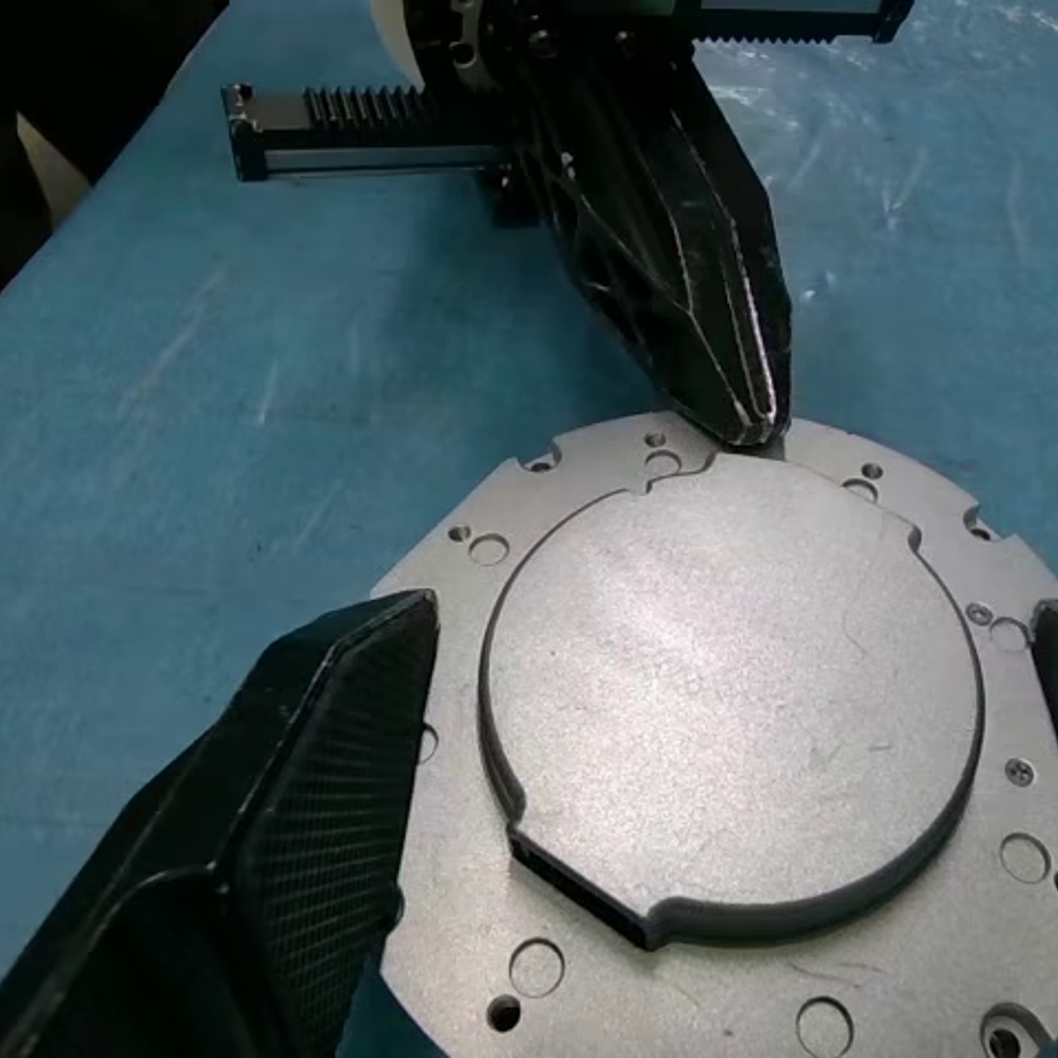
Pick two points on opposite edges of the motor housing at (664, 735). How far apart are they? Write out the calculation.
Real size ~ 6.7 cm
Opposite edges: (433, 736), (1055, 734)
Size in the image = sqrt((1055 - 433)**2 + (736 - 734)**2) = 622 px
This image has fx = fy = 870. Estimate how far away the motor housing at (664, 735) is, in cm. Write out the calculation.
Depth = focal length * real size / size in the image = 870 * 6.7 / 622 = 9.4 cm
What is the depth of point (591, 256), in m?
0.14
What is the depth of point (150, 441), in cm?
15.5
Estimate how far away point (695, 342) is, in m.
0.12
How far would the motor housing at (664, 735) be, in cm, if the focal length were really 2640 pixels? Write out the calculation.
Depth = focal length * real size / size in the image = 2640 * 6.7 / 622 = 28.4 cm
